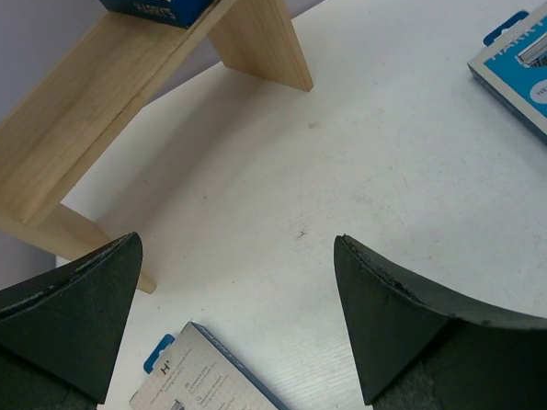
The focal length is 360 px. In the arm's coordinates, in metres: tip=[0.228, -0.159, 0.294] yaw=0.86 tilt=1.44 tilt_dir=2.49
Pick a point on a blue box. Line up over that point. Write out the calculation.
Blue box: pixel (511, 66)
Spot straight below the gripper: (351, 348)
Error right in the image ~ 0.224 m
Error up in the image ~ 0.284 m
Image right, in the arm's axes = (cos(yaw), sin(yaw)) = (cos(0.86), sin(0.86)) = (0.652, 0.758)
Image up, in the arm's axes = (-sin(yaw), cos(yaw)) = (-0.758, 0.652)
Move = error right * image right + error up * image up = 0.224 * (0.652, 0.758) + 0.284 * (-0.758, 0.652) = (-0.069, 0.355) m
Goal = tip + move = (0.228, -0.159) + (-0.069, 0.355) = (0.159, 0.196) m
Length of the move = sqrt((-0.069)**2 + 0.355**2) = 0.362 m
Already lined up (within 0.02 m)? 0.362 >= 0.02, so no
